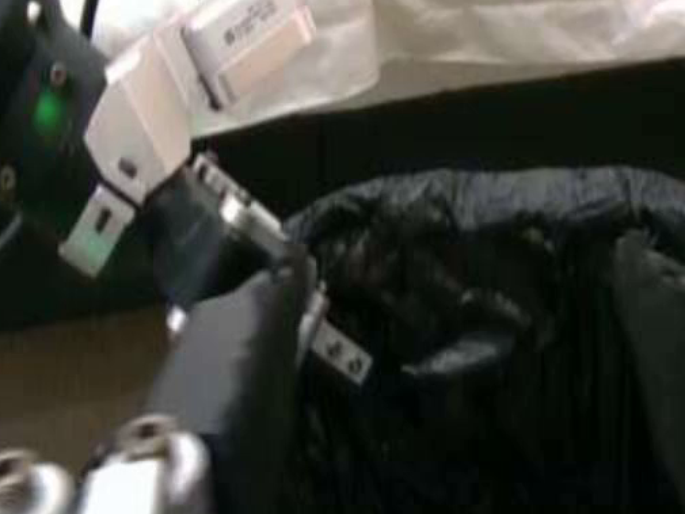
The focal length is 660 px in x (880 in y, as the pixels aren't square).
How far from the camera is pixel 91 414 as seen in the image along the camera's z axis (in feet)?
2.35

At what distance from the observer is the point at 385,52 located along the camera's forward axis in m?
0.46

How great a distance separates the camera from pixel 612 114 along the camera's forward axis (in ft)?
1.99

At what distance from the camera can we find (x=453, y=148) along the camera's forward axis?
59.0cm

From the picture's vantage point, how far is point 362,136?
1.858ft

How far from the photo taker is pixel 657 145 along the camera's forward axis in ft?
2.11

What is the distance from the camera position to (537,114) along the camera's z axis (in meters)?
0.59

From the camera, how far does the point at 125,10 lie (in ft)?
1.37

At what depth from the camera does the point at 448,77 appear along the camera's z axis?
0.51 metres
